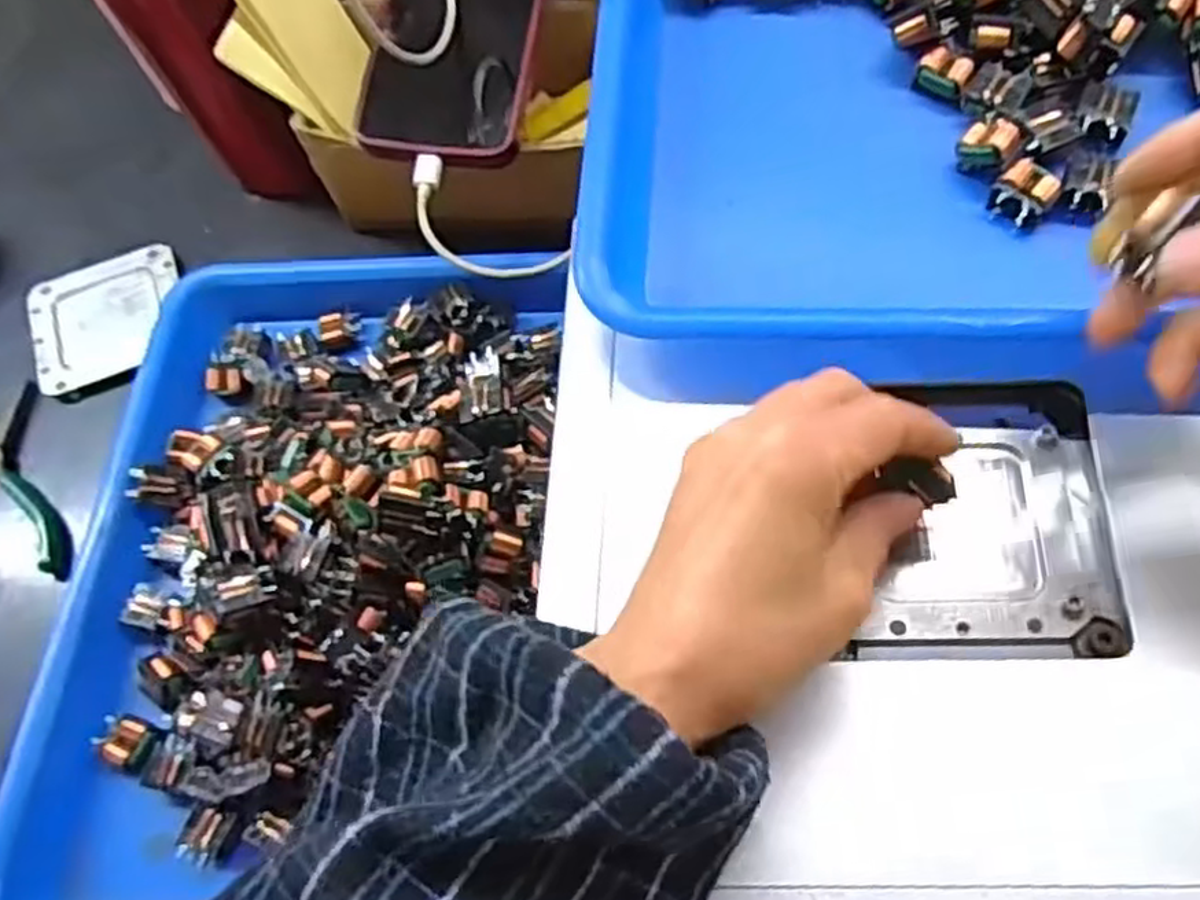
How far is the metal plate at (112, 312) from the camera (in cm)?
50.3
